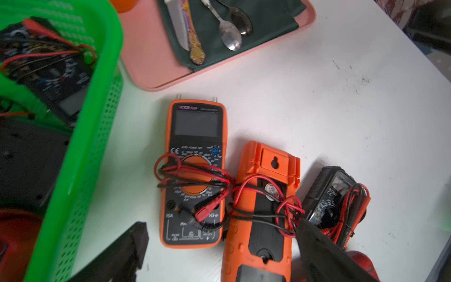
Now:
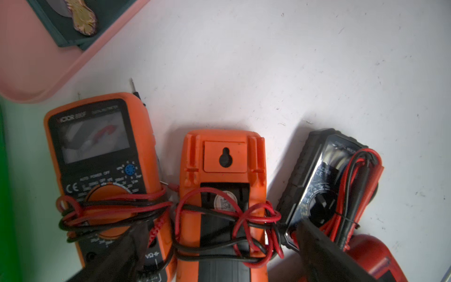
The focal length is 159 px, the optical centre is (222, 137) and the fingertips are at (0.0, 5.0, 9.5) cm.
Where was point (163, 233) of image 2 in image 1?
[224, 202]
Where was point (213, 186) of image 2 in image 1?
[267, 177]
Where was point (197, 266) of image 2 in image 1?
[250, 225]
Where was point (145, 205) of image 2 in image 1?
[219, 176]
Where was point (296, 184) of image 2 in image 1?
[313, 197]
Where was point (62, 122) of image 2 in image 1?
[181, 108]
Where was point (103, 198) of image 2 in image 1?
[193, 163]
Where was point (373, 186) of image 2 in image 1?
[363, 210]
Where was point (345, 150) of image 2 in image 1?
[346, 182]
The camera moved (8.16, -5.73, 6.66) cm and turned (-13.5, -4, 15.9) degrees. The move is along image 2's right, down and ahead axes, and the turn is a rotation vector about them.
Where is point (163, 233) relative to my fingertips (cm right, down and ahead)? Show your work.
In image 1: (224, 202)
Lens distortion: small
Corrected for the turn = (224, 202) rotated by (13.5, 4, -15.9) degrees = (246, 158)
Disparity in x = 246 - 163 = 83 px
Pixels from centre = 246 - 222 = 24 px
Depth = (focal length * move right - pixels from centre * move ahead) / disparity = (159 * 8.16 - 24 * 6.66) / 83 = (1297.44 - 159.84) / 83 = 1137.6 / 83 = 13.7 cm
Right of the camera ~ -5.2 cm
Down from the camera ~ 7.8 cm
Offset = (right, down, depth) - fingertips = (-5.2, 7.8, 13.7) - (0.0, 5.0, 9.5) = (-5.2, 2.8, 4.2) cm
Between the fingers? no
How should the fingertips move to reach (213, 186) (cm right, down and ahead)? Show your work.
In image 1: (267, 177)
Lens distortion: small
Corrected for the turn = (267, 177) rotated by (13.5, 4, -15.9) degrees = (282, 124)
Disparity in x = 282 - 213 = 69 px
Pixels from centre = 282 - 222 = 60 px
Depth = (focal length * move right - pixels from centre * move ahead) / disparity = (159 * 8.16 - 60 * 6.66) / 69 = (1297.44 - 399.6) / 69 = 897.84 / 69 = 13.0 cm
Right of the camera ~ -0.7 cm
Down from the camera ~ 3.7 cm
Offset = (right, down, depth) - fingertips = (-0.7, 3.7, 13.0) - (0.0, 5.0, 9.5) = (-0.7, -1.3, 3.5) cm
Between the fingers? no
